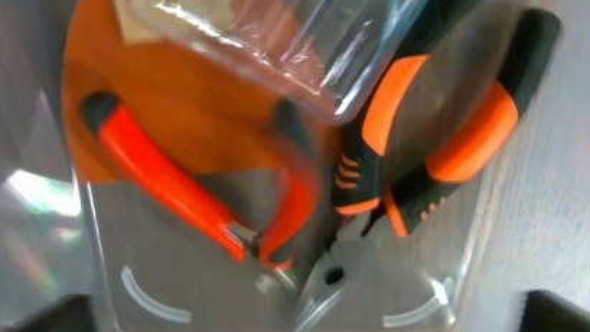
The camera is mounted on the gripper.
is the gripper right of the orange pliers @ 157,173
Yes.

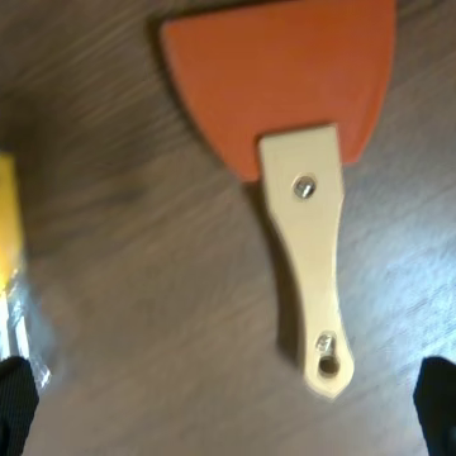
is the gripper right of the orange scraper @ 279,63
No.

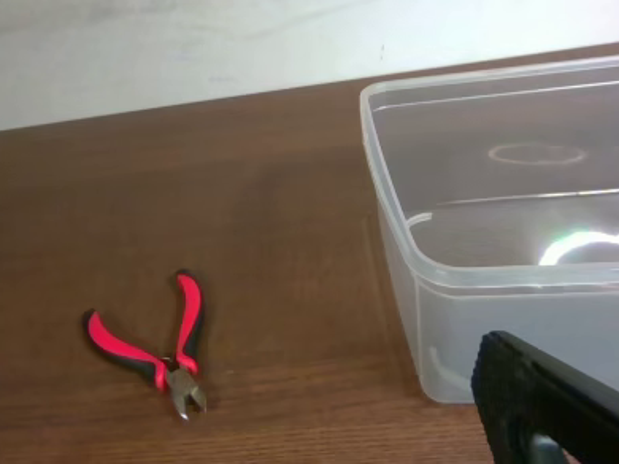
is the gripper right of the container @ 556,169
No.

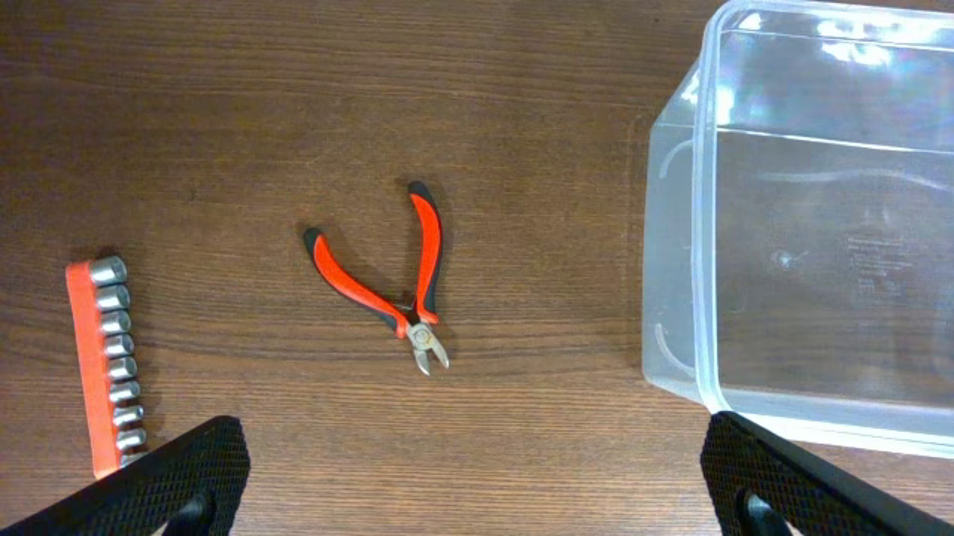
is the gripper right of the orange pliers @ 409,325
Yes.

